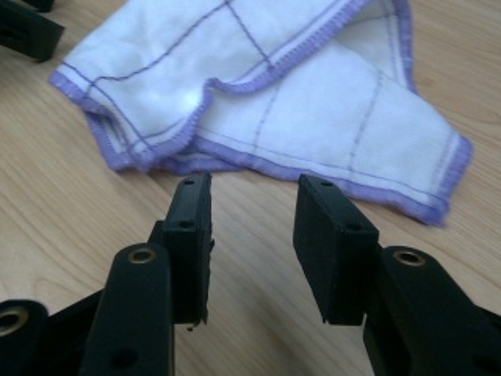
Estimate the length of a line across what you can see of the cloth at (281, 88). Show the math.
Physical span ≈ 17.2 cm
Edges: (71, 52), (441, 116)
Span in pixels = √((441 − 71)² + (116 − 52)²) = 375 px
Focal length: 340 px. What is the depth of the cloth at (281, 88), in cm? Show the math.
Distance = focal length × physical span / span in pixels = 340 × 17.2 / 375 = 15.6 cm
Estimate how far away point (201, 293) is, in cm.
7.6
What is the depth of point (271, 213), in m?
0.150
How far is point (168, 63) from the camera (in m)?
0.163
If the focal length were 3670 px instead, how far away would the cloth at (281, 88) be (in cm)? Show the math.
Distance = focal length × physical span / span in pixels = 3670 × 17.2 / 375 = 168.3 cm
